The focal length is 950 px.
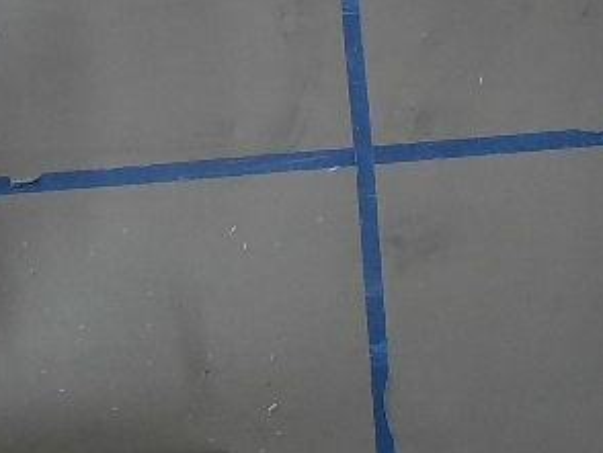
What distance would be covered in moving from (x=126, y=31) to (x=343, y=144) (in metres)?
0.131

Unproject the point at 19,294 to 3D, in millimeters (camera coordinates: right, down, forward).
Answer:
(-151, 36, 514)

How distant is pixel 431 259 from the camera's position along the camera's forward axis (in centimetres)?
51.2

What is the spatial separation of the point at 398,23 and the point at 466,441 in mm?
227

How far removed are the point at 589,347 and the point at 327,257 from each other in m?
0.149

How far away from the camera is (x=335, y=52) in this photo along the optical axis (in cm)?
50.4

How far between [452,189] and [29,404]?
25.4cm

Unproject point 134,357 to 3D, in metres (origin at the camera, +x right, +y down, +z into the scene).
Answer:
(-0.089, 0.070, 0.516)

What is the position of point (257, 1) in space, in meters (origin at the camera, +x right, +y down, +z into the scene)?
(-0.024, -0.120, 0.502)

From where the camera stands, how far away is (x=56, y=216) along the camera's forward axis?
51.1cm

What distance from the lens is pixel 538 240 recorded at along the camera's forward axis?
0.511 meters

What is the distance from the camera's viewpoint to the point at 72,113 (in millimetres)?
507

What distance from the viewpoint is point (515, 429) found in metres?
0.518

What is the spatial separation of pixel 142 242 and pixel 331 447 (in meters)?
0.149

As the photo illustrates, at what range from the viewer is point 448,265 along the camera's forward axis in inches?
20.16

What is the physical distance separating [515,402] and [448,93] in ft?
0.558

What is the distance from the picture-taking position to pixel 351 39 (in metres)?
0.504

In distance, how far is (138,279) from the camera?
0.513m
